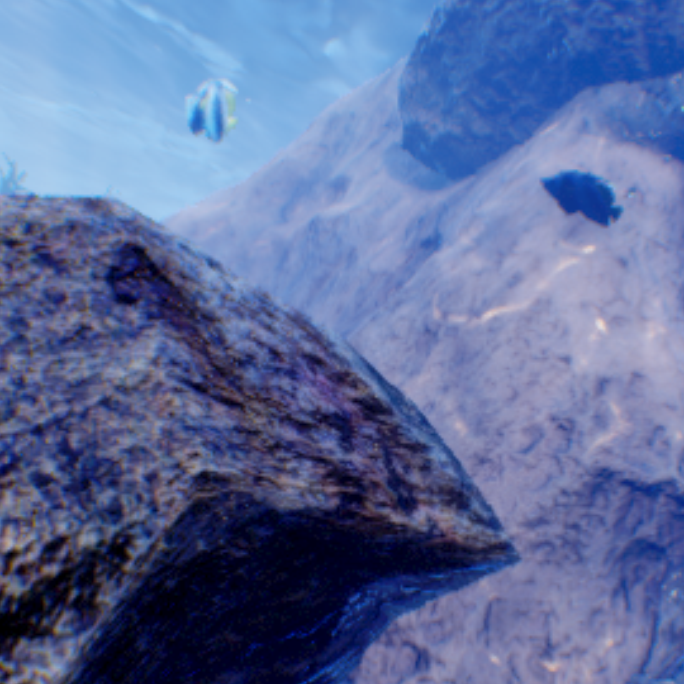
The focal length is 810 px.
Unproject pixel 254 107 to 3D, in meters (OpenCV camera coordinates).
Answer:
(-2.48, -6.76, 25.60)

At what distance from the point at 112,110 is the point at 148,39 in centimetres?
820

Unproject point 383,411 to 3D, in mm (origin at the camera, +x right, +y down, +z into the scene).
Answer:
(143, 240, 2615)

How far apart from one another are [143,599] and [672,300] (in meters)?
6.60

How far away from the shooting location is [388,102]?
507 inches

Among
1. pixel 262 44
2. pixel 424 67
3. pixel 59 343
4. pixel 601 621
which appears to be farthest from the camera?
pixel 262 44

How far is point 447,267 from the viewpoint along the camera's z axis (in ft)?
25.5

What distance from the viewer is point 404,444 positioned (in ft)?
8.43

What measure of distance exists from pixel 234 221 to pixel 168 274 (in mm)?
10985

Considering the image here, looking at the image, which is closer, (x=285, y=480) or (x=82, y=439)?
(x=82, y=439)

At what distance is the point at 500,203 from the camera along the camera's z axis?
26.6 ft

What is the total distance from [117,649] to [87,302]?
31.9 inches

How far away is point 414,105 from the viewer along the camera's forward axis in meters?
10.6

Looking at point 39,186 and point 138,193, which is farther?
point 39,186

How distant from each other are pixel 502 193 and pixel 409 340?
1.97 metres

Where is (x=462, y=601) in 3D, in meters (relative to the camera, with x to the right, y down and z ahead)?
(0.91, 1.96, 5.80)

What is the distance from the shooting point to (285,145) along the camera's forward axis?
2869 cm

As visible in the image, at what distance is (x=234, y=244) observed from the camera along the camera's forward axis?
501 inches

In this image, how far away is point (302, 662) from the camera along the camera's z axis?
9.73ft

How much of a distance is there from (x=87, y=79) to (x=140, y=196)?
18346 mm

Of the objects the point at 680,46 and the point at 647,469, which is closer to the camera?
the point at 647,469

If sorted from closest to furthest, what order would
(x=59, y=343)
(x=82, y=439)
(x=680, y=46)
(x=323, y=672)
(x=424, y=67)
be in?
(x=82, y=439)
(x=59, y=343)
(x=323, y=672)
(x=680, y=46)
(x=424, y=67)

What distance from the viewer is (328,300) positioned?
10409 mm
